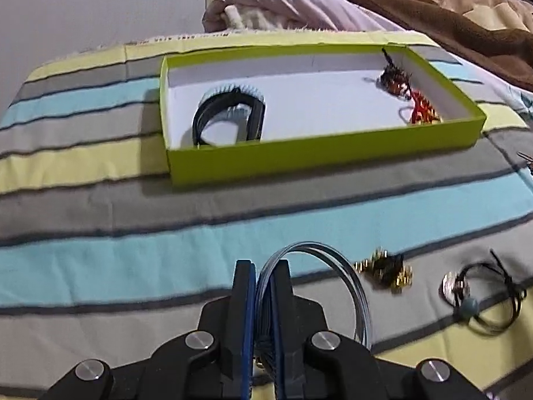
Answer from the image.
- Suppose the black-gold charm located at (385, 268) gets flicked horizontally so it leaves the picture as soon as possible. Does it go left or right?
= right
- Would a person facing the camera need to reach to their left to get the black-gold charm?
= yes
